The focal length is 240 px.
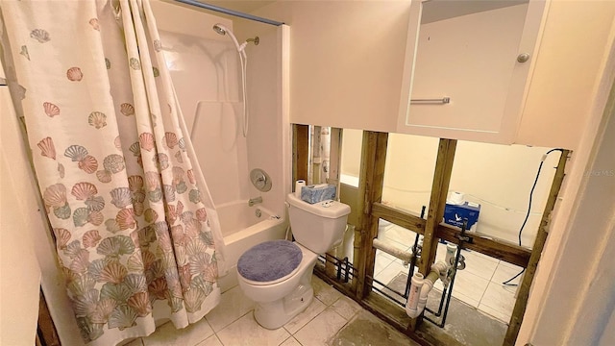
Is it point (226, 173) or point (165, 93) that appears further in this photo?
point (226, 173)

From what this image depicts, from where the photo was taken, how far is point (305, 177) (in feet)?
6.47

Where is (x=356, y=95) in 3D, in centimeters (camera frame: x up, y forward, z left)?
(45, 139, -28)

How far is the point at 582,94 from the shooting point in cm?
80

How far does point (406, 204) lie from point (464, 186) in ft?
1.75

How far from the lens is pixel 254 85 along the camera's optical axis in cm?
206

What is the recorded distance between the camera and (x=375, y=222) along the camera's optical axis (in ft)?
5.21

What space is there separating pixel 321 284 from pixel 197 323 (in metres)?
0.91

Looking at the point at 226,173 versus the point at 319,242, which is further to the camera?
the point at 226,173

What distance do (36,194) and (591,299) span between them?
1.64 metres

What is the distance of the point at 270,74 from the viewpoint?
1.86m

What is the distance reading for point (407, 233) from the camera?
6.96 feet

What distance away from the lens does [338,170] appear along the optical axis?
5.79 feet

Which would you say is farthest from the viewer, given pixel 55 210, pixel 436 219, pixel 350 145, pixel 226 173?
pixel 226 173

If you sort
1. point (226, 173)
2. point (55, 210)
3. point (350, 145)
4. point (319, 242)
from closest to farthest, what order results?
1. point (55, 210)
2. point (319, 242)
3. point (350, 145)
4. point (226, 173)

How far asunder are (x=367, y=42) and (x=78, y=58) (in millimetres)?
1337

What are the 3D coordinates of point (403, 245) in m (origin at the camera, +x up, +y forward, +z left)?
(-0.61, 2.02, -0.81)

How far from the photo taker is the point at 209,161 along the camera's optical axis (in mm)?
2283

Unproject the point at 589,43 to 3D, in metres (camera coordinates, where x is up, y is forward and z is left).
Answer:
(0.42, 0.78, -0.92)

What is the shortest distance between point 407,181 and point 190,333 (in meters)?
1.99

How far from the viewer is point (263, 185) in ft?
7.29

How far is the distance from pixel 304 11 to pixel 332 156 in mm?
971

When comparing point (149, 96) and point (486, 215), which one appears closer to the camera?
point (149, 96)
